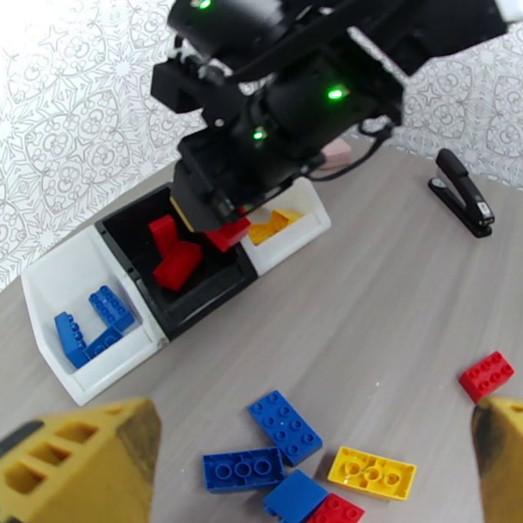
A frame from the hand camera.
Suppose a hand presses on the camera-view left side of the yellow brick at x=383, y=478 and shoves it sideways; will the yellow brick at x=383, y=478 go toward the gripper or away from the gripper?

away from the gripper

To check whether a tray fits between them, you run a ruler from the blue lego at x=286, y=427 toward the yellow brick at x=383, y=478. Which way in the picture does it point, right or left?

right

